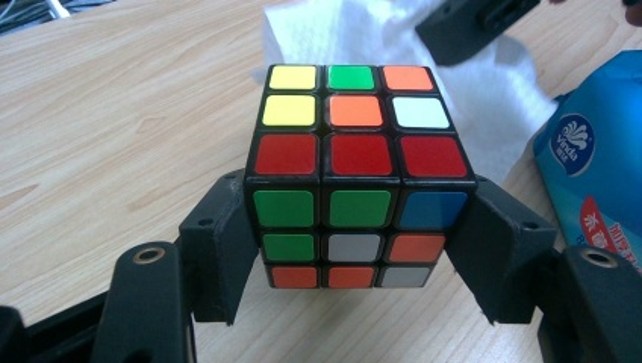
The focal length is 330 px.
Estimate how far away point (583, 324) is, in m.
0.05
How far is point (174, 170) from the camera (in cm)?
20.2
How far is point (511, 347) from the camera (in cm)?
14.4
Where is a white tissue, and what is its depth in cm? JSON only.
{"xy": [320, 32], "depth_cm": 12.8}
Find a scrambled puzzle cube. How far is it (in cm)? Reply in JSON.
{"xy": [359, 182], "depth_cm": 7.3}
